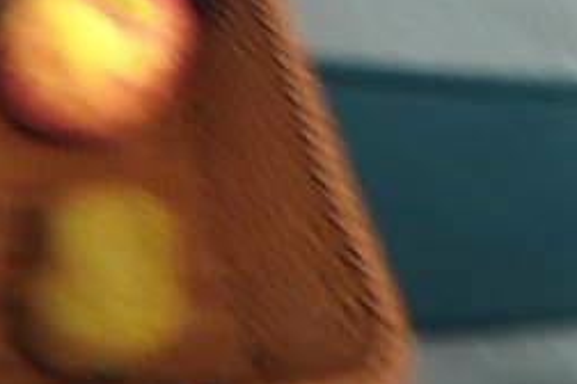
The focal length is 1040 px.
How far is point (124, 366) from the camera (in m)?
0.34
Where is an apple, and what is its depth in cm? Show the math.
Position in the image: (92, 35)
Edge pixels: (0, 3), (177, 84)
Size in the image = sqrt((177 - 0)**2 + (84 - 3)**2) = 195 px
Actual size ~ 7.1 cm
Distance from the camera = focal length * actual size / size in the image = 1040 * 7.1 / 195 = 37.9 cm
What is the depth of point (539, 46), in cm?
63.7
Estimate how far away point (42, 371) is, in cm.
35.5
